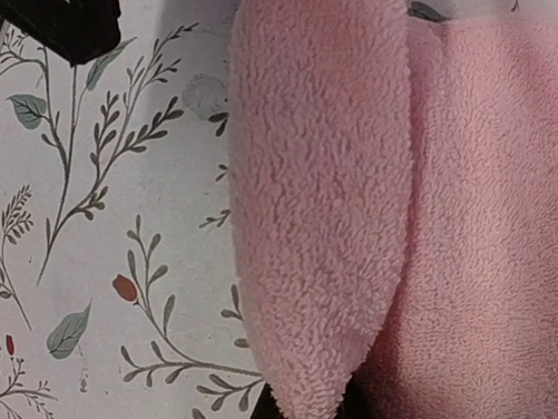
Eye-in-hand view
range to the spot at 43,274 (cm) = 12.9
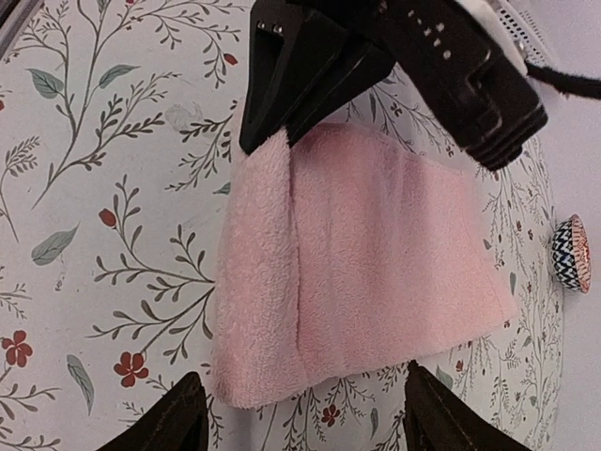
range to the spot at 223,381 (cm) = 12.1
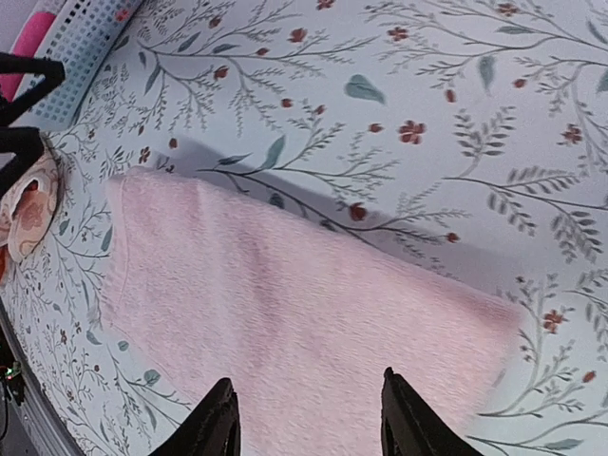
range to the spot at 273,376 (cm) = 18.1
